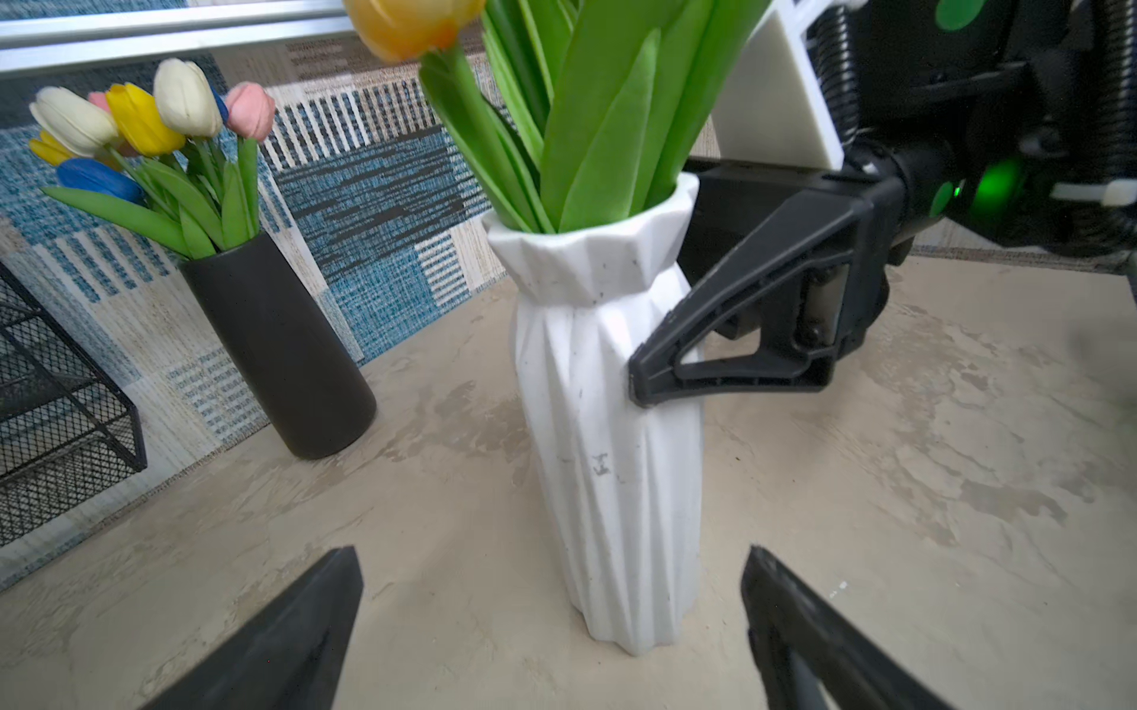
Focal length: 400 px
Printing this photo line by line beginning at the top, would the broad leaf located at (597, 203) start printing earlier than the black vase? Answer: yes
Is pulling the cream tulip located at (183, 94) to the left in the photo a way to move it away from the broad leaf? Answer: yes
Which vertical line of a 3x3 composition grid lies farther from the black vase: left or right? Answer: right
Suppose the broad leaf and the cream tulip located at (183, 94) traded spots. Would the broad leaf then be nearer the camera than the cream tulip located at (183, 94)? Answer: no
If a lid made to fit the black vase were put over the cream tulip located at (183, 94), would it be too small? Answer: no
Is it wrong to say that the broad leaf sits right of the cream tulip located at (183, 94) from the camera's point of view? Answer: no
